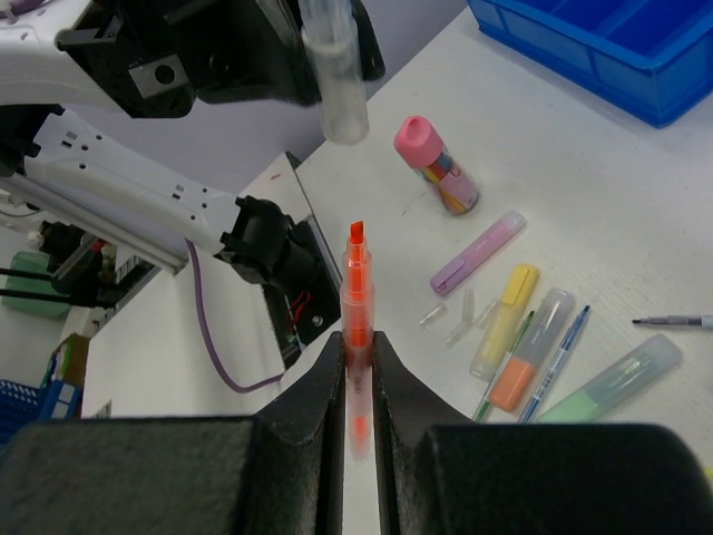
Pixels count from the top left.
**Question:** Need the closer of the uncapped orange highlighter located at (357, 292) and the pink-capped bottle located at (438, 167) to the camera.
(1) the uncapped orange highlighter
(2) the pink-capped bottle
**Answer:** 1

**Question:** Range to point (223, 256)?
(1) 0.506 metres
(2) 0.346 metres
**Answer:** 1

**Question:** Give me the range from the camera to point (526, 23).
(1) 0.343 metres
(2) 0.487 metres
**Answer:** 2

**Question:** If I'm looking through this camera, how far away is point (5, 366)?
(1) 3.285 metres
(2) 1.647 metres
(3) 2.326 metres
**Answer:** 3

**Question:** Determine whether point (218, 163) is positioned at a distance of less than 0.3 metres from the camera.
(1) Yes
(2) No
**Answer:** 2

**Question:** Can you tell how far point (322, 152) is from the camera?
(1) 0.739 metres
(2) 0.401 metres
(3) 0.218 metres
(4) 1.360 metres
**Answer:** 1

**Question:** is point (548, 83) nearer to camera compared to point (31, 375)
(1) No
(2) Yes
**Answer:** 2

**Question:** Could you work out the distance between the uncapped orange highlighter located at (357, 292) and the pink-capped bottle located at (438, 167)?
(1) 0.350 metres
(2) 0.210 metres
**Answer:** 1

